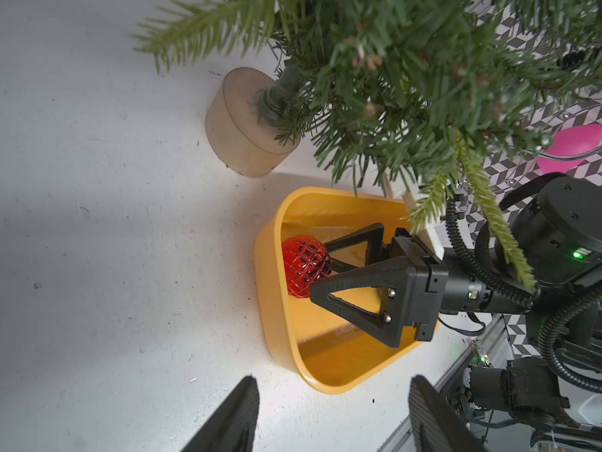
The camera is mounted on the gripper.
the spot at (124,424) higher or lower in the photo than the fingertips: lower
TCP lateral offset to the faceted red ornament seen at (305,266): 0.009m to the left
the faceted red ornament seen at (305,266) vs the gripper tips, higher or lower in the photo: higher
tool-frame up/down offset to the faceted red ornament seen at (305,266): 0.038m down
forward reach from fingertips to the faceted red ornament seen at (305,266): 0.129m
